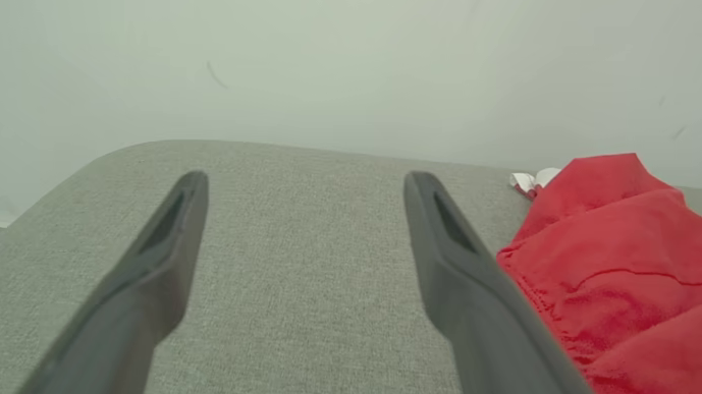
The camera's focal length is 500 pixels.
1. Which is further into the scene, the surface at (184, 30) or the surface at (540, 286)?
the surface at (184, 30)
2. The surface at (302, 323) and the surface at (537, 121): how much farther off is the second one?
333 mm
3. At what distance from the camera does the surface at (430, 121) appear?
612 mm
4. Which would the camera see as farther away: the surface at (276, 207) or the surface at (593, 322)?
the surface at (276, 207)
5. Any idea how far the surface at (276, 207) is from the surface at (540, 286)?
188 mm
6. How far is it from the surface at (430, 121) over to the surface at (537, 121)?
125 mm
